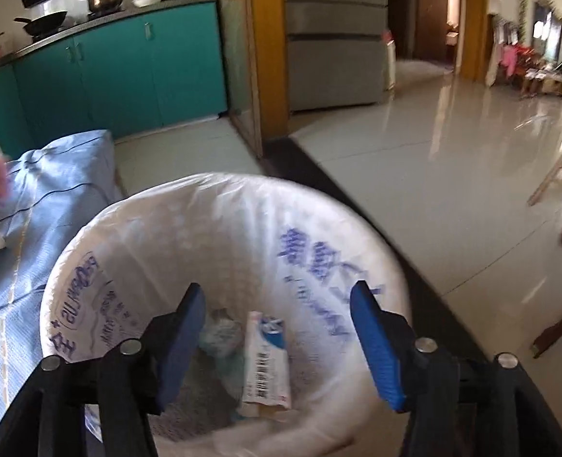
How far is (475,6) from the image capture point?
7.648 feet

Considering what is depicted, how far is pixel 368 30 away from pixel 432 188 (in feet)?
3.697

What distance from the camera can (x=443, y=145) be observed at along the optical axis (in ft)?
4.758

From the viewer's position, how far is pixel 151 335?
0.263ft

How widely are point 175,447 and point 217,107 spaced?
72.03 inches

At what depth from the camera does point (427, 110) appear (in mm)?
1889

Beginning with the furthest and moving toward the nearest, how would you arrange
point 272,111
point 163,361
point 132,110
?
point 132,110, point 272,111, point 163,361

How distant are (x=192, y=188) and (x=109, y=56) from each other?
5.095 ft

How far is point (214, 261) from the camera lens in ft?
1.161

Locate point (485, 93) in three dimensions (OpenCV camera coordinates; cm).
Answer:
(228.7, -146.1, 247.2)

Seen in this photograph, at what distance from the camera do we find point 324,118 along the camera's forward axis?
1714 mm

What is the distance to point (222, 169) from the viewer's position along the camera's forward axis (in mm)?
1278

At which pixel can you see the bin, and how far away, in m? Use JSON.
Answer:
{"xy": [139, 209], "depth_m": 0.278}

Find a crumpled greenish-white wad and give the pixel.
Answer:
[222,330]

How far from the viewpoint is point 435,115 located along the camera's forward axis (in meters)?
1.815

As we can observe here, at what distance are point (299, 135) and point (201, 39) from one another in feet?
2.642

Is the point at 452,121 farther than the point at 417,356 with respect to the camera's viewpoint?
Yes

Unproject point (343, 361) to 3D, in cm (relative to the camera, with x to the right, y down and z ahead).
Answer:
(5.5, 11.8, 24.0)

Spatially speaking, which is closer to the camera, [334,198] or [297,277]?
[297,277]
